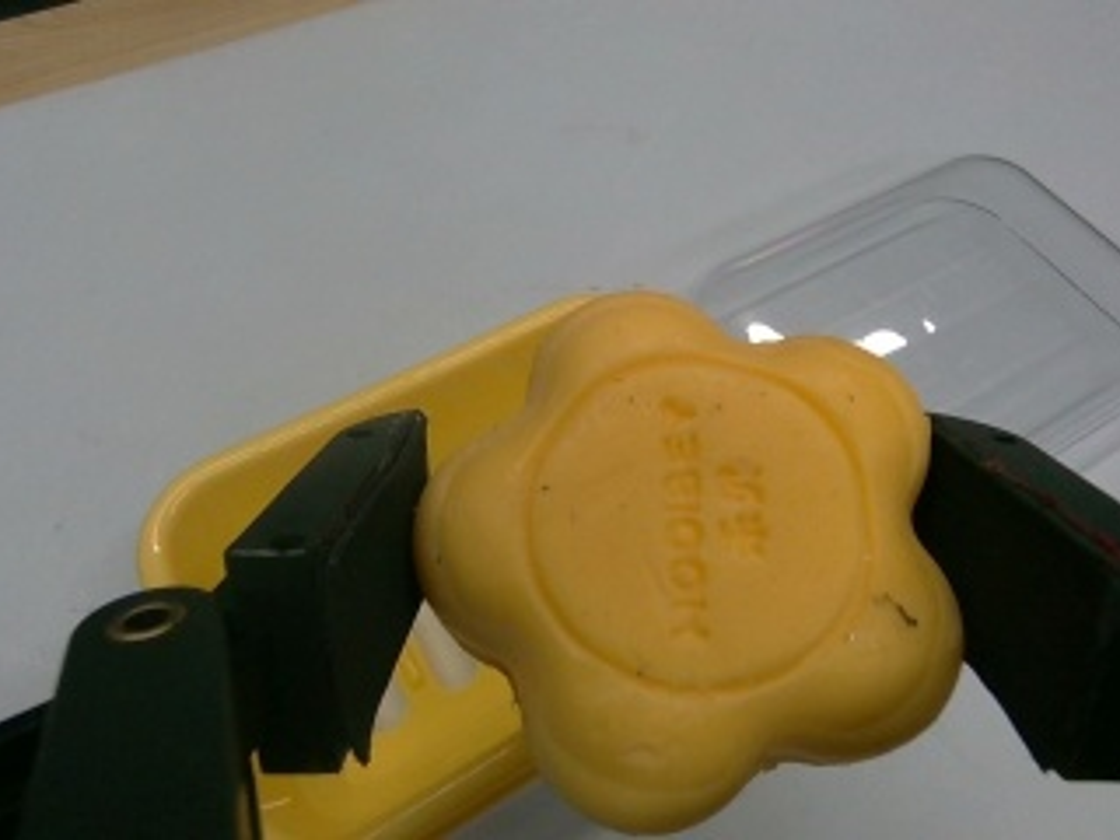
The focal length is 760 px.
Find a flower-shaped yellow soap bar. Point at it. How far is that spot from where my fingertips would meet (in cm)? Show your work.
Where the fingertips would meet: pixel (660, 471), depth ≈ 11.4 cm
Flower-shaped yellow soap bar: pixel (673, 561), depth ≈ 7.4 cm
Ahead = object depth - fingertip depth = 7.4 - 11.4 = -4.0 cm
Right of the fingertips ≈ -0.2 cm
Down from the fingertips ≈ 0.6 cm
Straight-line distance = sqrt(ahead^2 + right^2 + down^2) = sqrt((-4.0)^2 + (-0.2)^2 + 0.6^2) = 4.0 cm
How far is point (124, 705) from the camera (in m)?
0.056
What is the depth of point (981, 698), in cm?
18.2
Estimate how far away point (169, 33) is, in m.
0.324
